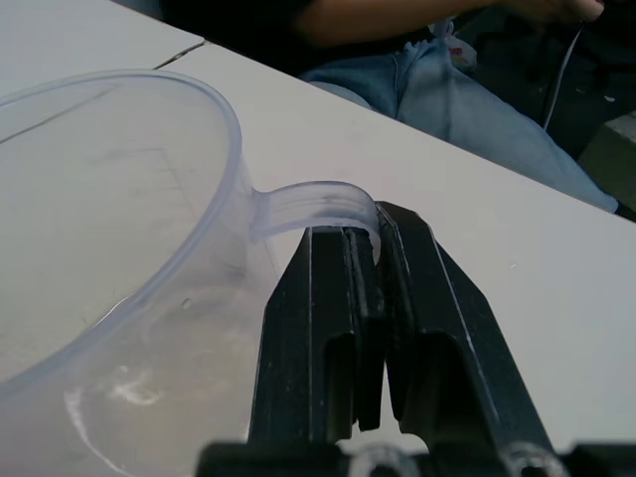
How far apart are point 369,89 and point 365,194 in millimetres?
556

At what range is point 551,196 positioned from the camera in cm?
22.4

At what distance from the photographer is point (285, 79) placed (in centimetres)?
29.4

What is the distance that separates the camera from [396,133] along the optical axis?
25.9cm

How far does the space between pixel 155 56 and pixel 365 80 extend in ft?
1.174

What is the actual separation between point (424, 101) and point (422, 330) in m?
0.594

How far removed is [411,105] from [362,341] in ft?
1.949

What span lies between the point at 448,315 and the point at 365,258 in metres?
0.017

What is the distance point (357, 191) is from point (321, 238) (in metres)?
0.017

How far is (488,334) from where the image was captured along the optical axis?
5.5 cm

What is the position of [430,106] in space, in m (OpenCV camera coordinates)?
(0.168, -0.192, 0.580)

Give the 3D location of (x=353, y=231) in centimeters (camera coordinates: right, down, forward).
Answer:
(0.7, -0.1, 7.3)

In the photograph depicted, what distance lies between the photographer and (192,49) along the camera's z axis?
0.319m

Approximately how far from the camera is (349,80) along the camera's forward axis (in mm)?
581

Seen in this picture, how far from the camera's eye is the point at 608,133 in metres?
0.931

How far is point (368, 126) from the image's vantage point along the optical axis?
262 millimetres

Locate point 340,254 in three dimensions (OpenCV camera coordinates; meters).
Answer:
(0.004, 0.003, 0.065)

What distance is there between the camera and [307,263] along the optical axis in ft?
0.211
